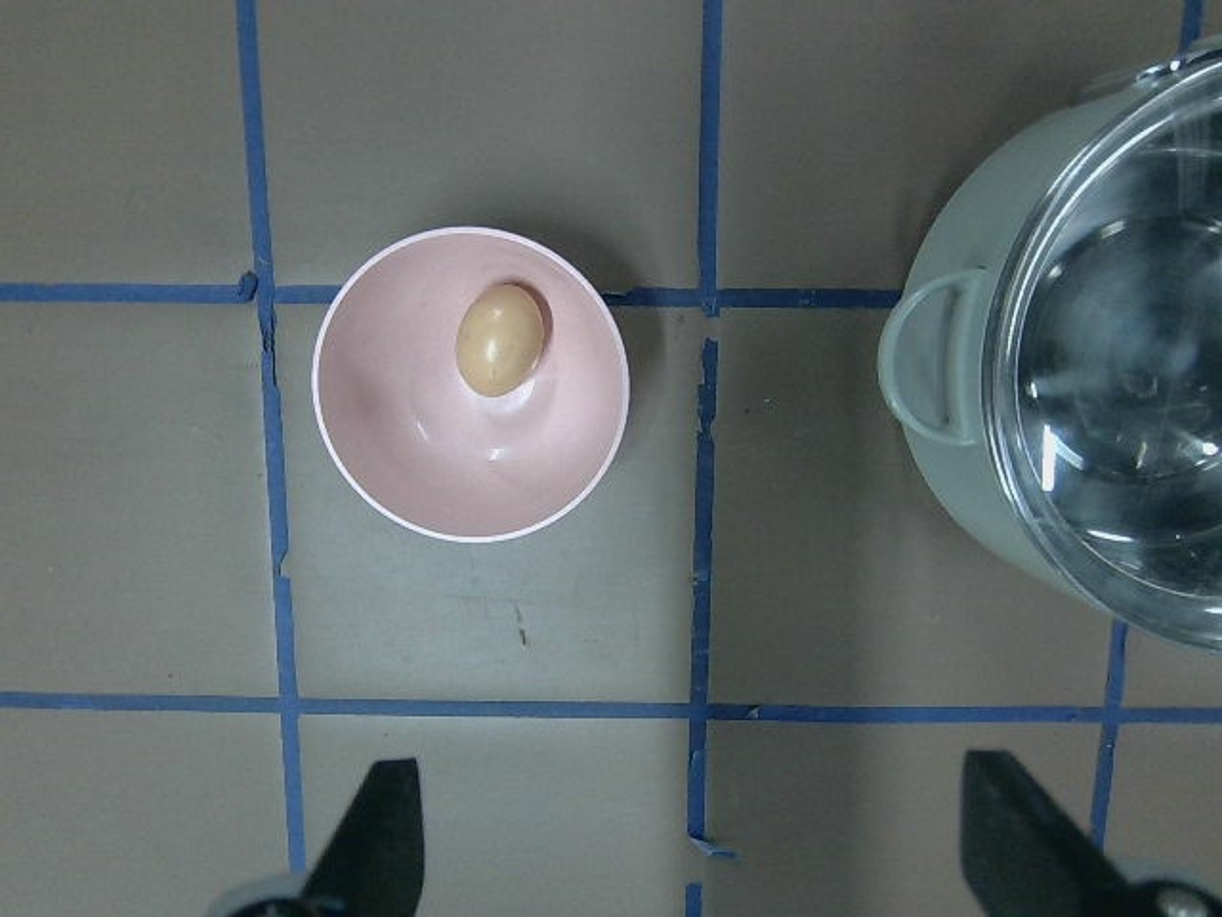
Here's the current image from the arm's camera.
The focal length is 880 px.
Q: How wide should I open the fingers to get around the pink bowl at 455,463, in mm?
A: 148mm
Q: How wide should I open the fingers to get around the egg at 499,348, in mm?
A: 43mm
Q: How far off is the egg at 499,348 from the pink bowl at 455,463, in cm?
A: 7cm
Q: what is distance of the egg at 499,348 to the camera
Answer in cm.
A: 44cm
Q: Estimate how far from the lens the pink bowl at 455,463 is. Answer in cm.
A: 47cm
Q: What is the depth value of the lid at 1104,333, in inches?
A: 17in
